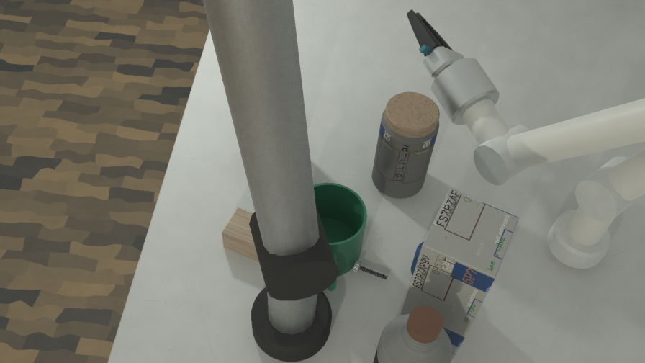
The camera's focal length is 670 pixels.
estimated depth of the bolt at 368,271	32 inches
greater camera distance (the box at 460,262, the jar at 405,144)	the jar
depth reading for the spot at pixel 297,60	17 inches
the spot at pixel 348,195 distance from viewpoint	32 inches
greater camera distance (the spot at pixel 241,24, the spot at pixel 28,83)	the spot at pixel 28,83
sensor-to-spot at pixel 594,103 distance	40 inches
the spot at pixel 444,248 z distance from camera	24 inches
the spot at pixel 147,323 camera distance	30 inches
